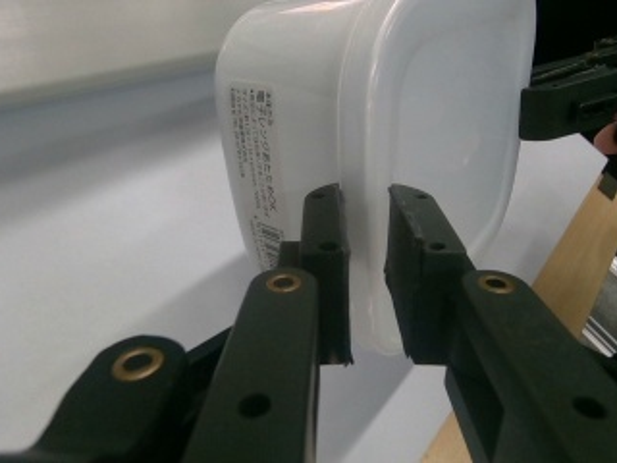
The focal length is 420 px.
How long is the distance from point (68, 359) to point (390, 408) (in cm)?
13.8

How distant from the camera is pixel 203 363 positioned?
70mm

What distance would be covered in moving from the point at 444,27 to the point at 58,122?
193 millimetres

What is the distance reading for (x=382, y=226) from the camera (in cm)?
11.9

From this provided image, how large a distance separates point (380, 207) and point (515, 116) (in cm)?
10.9

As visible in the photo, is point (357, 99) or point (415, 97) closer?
point (357, 99)

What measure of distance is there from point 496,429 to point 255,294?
0.146ft

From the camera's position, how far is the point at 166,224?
8.26 inches

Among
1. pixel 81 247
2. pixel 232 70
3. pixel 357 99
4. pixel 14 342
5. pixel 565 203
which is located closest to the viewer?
pixel 357 99

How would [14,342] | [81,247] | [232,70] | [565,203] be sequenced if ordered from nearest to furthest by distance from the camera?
[232,70] < [14,342] < [81,247] < [565,203]

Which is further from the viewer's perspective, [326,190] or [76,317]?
[76,317]

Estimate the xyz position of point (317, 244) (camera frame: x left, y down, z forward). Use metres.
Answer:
(-0.002, 0.003, 0.085)

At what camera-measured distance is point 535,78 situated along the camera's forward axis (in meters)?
0.18

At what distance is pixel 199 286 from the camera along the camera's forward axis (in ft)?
0.65

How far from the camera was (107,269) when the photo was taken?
0.19 meters

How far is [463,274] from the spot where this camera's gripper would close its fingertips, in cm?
3.5

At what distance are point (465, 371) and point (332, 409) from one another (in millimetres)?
124

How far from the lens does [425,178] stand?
0.538 feet

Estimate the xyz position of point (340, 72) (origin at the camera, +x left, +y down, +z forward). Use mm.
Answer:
(-9, -42, 110)

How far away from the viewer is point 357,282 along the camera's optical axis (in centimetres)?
12.3

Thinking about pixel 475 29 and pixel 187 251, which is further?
pixel 187 251

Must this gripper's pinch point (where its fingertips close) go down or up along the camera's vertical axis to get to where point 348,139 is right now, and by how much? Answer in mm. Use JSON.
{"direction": "up", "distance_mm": 26}

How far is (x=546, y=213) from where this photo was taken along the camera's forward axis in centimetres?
33.7

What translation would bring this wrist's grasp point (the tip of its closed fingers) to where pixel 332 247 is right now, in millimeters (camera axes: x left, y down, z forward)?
(13, 1, -25)

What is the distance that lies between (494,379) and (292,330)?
3.1cm

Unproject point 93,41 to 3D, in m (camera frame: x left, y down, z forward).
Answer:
(0.120, -0.106, 0.242)

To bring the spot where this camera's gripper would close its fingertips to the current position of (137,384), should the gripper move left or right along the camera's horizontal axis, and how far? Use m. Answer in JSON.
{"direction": "left", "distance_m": 0.040}
